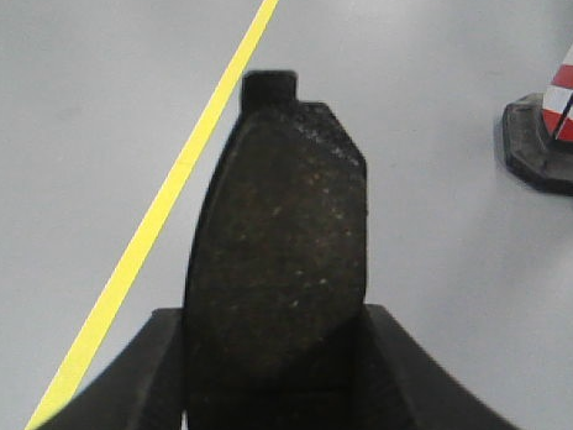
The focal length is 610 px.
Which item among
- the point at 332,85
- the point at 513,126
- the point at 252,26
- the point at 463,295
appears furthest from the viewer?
the point at 252,26

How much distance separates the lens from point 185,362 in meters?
0.124

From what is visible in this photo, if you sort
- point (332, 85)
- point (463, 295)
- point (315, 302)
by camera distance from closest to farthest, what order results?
point (315, 302) → point (463, 295) → point (332, 85)

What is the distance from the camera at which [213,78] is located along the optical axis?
1970 millimetres

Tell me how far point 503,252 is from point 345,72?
0.837m

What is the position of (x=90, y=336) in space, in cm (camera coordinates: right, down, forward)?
(-41.3, 25.7, 128.3)

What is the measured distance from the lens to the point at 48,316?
4.318 ft

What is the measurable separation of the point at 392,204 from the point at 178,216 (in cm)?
54.6

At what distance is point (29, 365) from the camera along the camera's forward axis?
123.5cm

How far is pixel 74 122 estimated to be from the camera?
180.2cm

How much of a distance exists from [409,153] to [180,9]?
114.2cm

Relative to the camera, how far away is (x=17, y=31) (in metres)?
2.190

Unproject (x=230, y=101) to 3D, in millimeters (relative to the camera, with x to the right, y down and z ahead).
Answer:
(-174, -351, 1873)

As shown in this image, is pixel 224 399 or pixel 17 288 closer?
pixel 224 399

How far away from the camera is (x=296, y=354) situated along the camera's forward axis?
4.91 inches

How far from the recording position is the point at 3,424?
1.148 m

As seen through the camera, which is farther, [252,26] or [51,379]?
[252,26]

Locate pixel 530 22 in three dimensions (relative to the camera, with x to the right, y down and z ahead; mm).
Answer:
(877, -694, 2218)

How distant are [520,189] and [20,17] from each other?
1.867 meters

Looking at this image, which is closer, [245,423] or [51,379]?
[245,423]

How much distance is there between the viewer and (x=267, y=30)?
2.188 m

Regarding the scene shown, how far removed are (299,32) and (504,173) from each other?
0.923 meters

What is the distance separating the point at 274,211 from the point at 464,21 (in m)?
2.309
